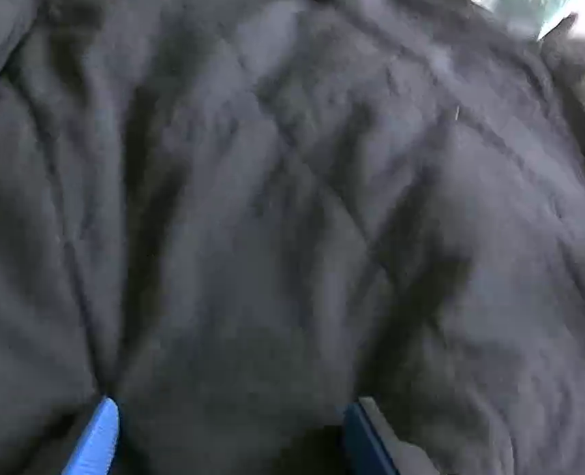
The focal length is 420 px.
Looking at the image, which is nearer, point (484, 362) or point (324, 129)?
point (484, 362)

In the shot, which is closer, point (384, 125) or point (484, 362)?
point (484, 362)

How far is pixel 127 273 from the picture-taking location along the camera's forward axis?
129mm

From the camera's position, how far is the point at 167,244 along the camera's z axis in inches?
5.38

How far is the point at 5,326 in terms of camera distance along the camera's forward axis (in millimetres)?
107

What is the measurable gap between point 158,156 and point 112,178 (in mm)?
20

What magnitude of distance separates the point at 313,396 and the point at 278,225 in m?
0.062

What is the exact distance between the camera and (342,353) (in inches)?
5.08

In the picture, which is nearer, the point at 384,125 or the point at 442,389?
the point at 442,389

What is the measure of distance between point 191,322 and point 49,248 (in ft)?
0.183

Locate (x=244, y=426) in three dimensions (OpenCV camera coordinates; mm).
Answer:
(-13, 53, 111)

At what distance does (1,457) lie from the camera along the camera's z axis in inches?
3.28

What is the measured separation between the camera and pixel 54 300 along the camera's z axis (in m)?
0.116

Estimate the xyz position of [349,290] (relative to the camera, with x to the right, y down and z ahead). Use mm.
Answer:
(19, 18, 142)

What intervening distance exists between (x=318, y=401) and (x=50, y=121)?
150 mm

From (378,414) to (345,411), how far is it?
0.020m

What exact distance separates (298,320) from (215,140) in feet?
0.264

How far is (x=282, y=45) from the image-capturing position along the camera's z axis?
0.219 meters

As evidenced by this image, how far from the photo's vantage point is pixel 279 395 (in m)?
0.118

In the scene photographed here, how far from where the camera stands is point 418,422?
114mm

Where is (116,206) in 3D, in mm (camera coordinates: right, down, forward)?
(-62, -13, 142)
